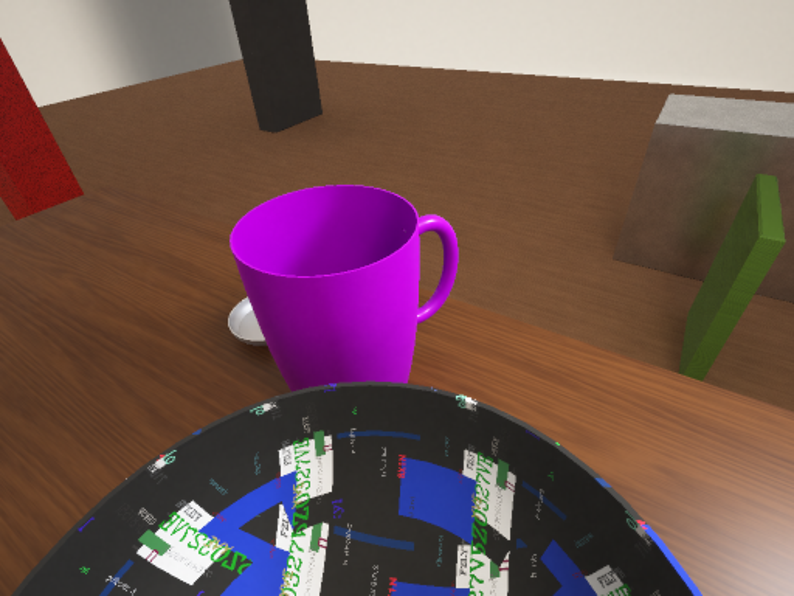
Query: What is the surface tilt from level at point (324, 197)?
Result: 90 deg.
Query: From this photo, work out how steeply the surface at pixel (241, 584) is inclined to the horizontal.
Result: 42 deg.
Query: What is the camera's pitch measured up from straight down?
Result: 52 deg.
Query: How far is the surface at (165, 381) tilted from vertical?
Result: 90 deg.
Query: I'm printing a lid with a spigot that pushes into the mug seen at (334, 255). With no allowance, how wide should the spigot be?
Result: 9.6 centimetres.
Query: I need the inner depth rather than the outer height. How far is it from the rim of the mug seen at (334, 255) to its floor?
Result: 11.4 centimetres.
